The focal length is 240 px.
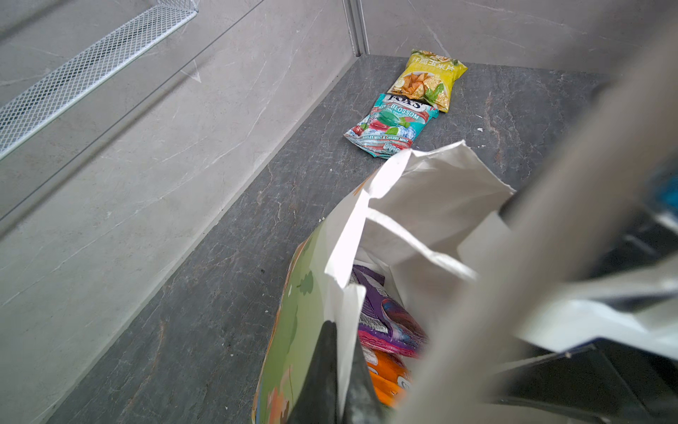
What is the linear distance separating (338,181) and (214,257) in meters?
0.278

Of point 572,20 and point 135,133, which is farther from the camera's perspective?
point 572,20

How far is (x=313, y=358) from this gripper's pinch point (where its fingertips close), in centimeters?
2.3

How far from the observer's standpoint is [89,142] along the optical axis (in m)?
0.344

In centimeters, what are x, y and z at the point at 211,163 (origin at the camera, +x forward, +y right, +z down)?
(49.3, -26.4, -7.3)

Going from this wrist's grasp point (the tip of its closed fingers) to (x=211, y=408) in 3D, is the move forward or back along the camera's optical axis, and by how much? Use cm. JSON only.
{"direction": "forward", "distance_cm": 23.4}

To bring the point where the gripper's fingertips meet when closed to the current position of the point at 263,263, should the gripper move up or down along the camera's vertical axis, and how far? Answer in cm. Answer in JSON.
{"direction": "down", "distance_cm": 5.2}

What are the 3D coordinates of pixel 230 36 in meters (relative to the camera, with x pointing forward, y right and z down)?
(0.444, -0.202, -0.287)

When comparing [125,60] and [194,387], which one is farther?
[194,387]

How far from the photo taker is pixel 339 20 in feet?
2.091

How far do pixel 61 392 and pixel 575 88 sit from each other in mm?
1027

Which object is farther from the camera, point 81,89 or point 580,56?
point 580,56

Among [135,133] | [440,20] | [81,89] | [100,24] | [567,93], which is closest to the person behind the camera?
[81,89]

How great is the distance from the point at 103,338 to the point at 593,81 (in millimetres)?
985

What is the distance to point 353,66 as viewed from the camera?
2.190 feet

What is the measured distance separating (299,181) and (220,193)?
0.183m

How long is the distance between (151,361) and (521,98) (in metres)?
0.779

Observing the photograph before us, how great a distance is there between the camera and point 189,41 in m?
0.397

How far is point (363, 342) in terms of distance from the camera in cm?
19.2

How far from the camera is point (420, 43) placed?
63.3cm

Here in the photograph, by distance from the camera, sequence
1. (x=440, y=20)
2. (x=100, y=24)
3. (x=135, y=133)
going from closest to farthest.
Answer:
(x=100, y=24) → (x=135, y=133) → (x=440, y=20)

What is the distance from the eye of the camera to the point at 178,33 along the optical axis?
1.253 feet

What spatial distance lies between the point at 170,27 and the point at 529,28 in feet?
2.108

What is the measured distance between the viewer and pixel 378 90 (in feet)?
1.909

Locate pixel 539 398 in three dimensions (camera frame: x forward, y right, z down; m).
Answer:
(0.108, 0.091, 0.084)

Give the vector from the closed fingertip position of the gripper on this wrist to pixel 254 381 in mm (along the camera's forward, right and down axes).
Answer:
(236, -116, 183)

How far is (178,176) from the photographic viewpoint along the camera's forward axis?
1.483 ft
